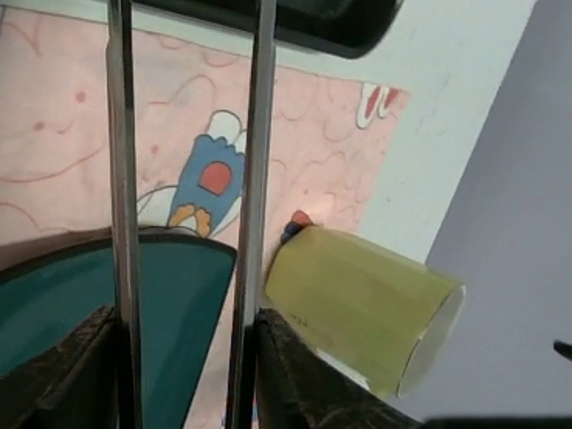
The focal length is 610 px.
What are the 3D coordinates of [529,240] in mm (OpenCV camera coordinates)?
(277, 31, 737)

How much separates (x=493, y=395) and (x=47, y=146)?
0.689 m

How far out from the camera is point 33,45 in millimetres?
200

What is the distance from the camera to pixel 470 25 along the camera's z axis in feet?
1.748

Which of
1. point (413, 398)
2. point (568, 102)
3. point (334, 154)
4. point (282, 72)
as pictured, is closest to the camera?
point (282, 72)

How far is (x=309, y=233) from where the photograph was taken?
42.1cm

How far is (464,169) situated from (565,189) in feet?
0.377

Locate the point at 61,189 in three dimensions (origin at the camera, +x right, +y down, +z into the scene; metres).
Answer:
(-0.089, -0.010, 0.234)

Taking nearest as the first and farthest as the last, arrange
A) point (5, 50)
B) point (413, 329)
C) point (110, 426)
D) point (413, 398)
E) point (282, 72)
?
point (110, 426) < point (5, 50) < point (282, 72) < point (413, 329) < point (413, 398)

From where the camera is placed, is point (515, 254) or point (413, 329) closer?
point (413, 329)

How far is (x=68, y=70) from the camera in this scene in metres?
0.216

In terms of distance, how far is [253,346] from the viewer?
13.6 cm

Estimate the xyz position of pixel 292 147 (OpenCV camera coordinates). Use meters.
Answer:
(0.003, -0.040, 0.373)

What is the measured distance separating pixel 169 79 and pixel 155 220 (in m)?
0.069

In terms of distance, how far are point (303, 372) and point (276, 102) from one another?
25.5cm

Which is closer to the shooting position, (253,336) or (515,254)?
(253,336)

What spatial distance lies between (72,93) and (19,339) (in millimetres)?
97

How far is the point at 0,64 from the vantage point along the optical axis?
0.192m

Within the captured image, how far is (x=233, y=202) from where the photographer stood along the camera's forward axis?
34.3 centimetres

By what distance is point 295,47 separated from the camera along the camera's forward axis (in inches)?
13.08

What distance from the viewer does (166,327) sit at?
1.030ft

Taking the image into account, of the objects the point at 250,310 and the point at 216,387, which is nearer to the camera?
the point at 250,310

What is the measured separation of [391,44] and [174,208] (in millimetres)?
207
